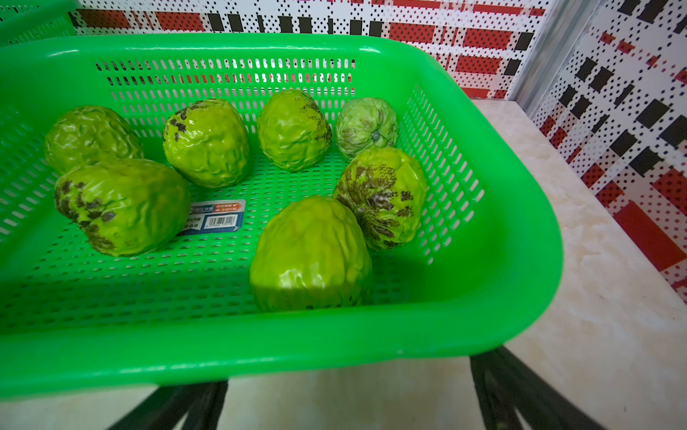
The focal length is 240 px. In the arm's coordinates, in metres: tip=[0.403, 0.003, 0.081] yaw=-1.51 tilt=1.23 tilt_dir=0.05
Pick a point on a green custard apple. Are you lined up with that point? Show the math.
Green custard apple: pixel (311, 267)
Going straight down, the gripper lands at: (342, 387)
Error right in the picture ≈ -0.017 m
Error up in the picture ≈ 0.029 m
Picture right, in the arm's axes = (cos(yaw), sin(yaw)) = (cos(-1.51), sin(-1.51)) = (0.061, -0.998)
Picture up, in the arm's axes = (-sin(yaw), cos(yaw)) = (0.998, 0.061)
Move = error right * picture right + error up * picture up = -0.017 * (0.061, -0.998) + 0.029 * (0.998, 0.061) = (0.028, 0.019) m
Target = tip + move = (0.403, 0.003) + (0.028, 0.019) = (0.431, 0.022) m
Distance to move = sqrt(0.028^2 + 0.019^2) = 0.034 m
Lined up (within 0.02 m)? 0.034 >= 0.02, so no
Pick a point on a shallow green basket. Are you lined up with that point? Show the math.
Shallow green basket: pixel (98, 332)
Going straight down, the gripper lands at: (342, 387)
Error right in the picture ≈ -0.071 m
Error up in the picture ≈ -0.006 m (measured in the arm's xy plane; from this camera angle, the point appears above the landing spot)
Picture right, in the arm's axes = (cos(yaw), sin(yaw)) = (cos(-1.51), sin(-1.51)) = (0.061, -0.998)
Picture up, in the arm's axes = (-sin(yaw), cos(yaw)) = (0.998, 0.061)
Move = error right * picture right + error up * picture up = -0.071 * (0.061, -0.998) + (-0.006) * (0.998, 0.061) = (-0.010, 0.070) m
Target = tip + move = (0.403, 0.003) + (-0.010, 0.070) = (0.393, 0.073) m
Distance to move = sqrt((-0.010)^2 + 0.070^2) = 0.071 m
Lined up (within 0.02 m)? 0.071 >= 0.02, so no
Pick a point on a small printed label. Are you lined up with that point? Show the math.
Small printed label: pixel (218, 215)
Going straight down, the gripper lands at: (342, 387)
Error right in the picture ≈ -0.111 m
Error up in the picture ≈ 0.113 m
Picture right, in the arm's axes = (cos(yaw), sin(yaw)) = (cos(-1.51), sin(-1.51)) = (0.061, -0.998)
Picture up, in the arm's axes = (-sin(yaw), cos(yaw)) = (0.998, 0.061)
Move = error right * picture right + error up * picture up = -0.111 * (0.061, -0.998) + 0.113 * (0.998, 0.061) = (0.106, 0.118) m
Target = tip + move = (0.403, 0.003) + (0.106, 0.118) = (0.509, 0.121) m
Distance to move = sqrt(0.106^2 + 0.118^2) = 0.159 m
Lined up (within 0.02 m)? 0.159 >= 0.02, so no
